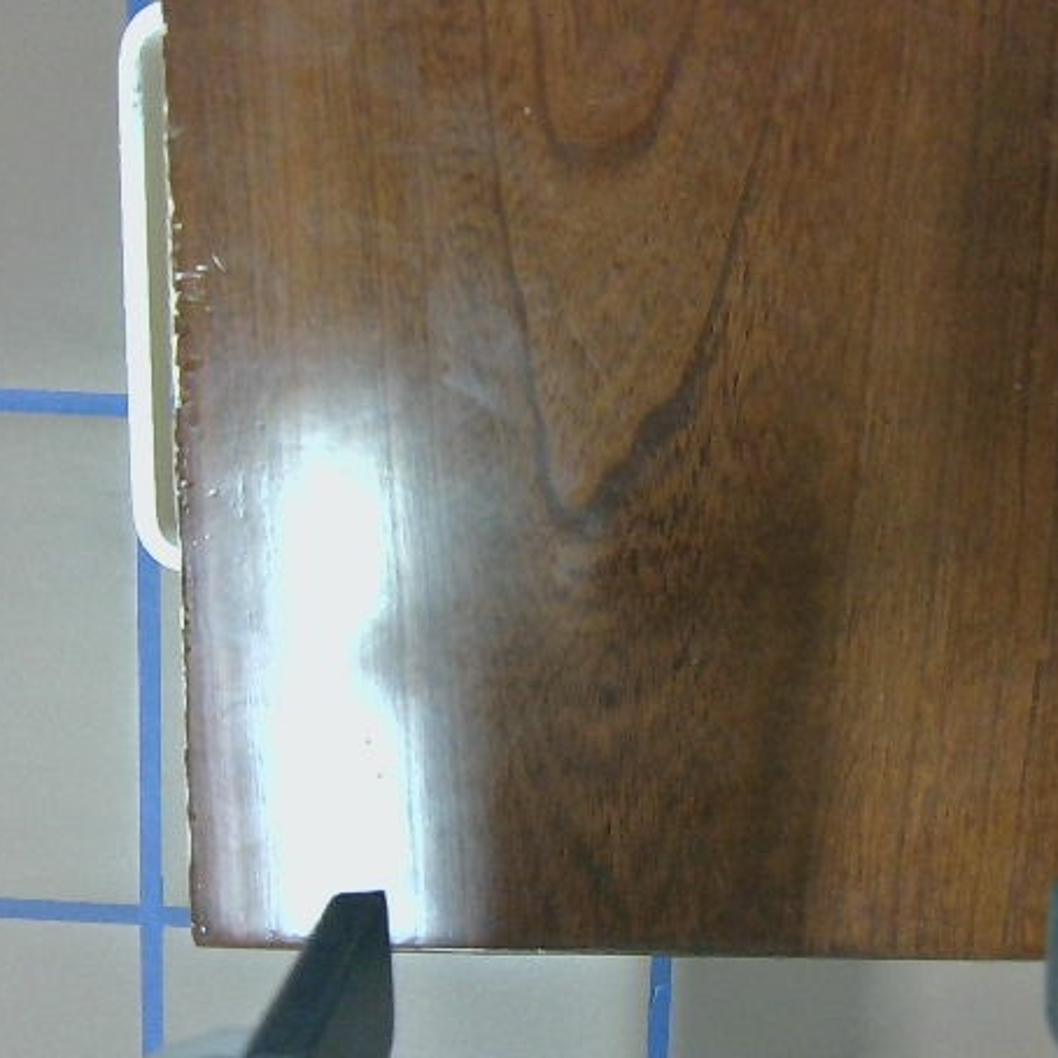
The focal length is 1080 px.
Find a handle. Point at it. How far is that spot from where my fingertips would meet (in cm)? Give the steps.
Where the fingertips would meet: at (710, 909), depth ~ 16.0 cm
Handle: at (150, 446), depth ~ 33.1 cm
Ahead = object depth - fingertip depth = 33.1 - 16.0 = 17.1 cm
Right of the fingertips ~ -15.8 cm
Down from the fingertips ~ -8.1 cm
Distance = sqrt(ahead**2 + right**2 + down**2) = sqrt(17.1**2 + (-15.8)**2 + (-8.1)**2) = 24.7 cm
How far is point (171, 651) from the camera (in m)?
0.50
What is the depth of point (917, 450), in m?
0.28
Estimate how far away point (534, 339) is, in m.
0.27
